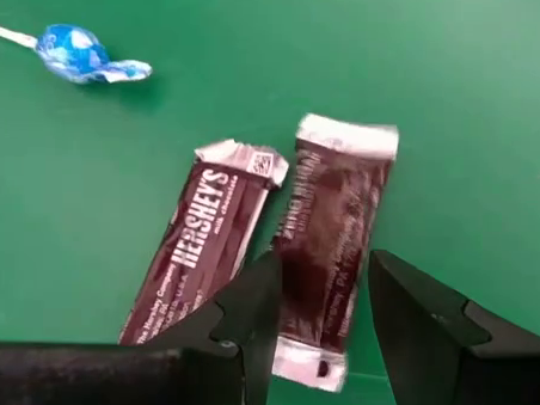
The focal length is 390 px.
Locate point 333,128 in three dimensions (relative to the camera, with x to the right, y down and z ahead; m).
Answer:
(0.020, -0.023, 0.119)

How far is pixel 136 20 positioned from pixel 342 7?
0.259 feet

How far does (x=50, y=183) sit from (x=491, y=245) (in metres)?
0.150

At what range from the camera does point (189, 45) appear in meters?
0.145

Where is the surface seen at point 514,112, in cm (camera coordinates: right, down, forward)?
(8.1, -3.0, 12.5)

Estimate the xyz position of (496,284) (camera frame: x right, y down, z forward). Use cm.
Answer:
(6.8, 2.5, 11.4)

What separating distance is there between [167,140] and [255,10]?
0.060 metres

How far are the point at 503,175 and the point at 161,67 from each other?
0.124 metres

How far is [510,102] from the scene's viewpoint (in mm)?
126

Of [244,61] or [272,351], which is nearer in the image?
[272,351]

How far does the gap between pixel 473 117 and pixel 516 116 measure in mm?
14

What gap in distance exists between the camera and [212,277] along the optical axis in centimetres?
11.5

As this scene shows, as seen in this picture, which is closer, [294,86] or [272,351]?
[272,351]

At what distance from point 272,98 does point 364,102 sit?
32 mm

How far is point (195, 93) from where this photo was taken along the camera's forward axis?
0.140 m

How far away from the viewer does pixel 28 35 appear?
15.4 cm

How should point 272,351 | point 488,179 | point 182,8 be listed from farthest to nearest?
point 182,8 → point 488,179 → point 272,351

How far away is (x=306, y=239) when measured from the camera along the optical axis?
0.109m

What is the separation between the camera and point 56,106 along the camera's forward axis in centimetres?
14.6

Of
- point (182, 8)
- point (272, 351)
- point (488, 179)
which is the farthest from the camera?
point (182, 8)

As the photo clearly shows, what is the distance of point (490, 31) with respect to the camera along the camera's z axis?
5.22 inches

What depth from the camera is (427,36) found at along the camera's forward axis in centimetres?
13.5
